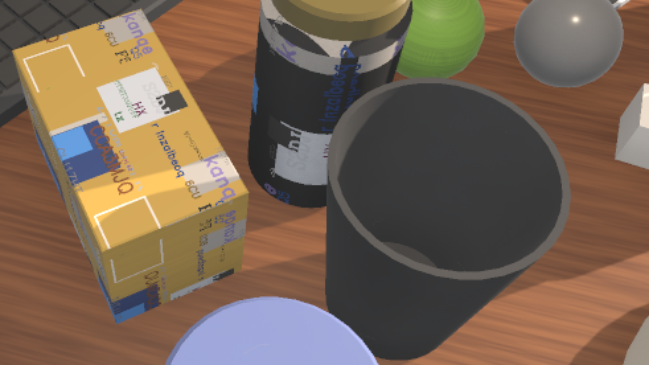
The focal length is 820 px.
Q: Give me the depth of the spot at pixel (535, 172). (Unit: centimetres) Leave out the unit.
A: 33.6
Q: Find which of the cup located at (434, 209) and the jar located at (323, 46) lies farther from the camera.
A: cup
Q: Of the spot at pixel (142, 179) and the spot at pixel (645, 269), which one is farther from the camera?
A: spot at pixel (645, 269)
Q: Say the depth of the box located at (134, 163). (Unit: centimetres) Leave out the unit.
A: 34.4
Q: what is distance between the cup located at (434, 209) and the box located at (134, 163)
(Unit: centimetres) Leave out the unit.
A: 14.3
Q: Camera-to-spot at pixel (113, 172) range in centimetres? Leave out the unit.
A: 34.1
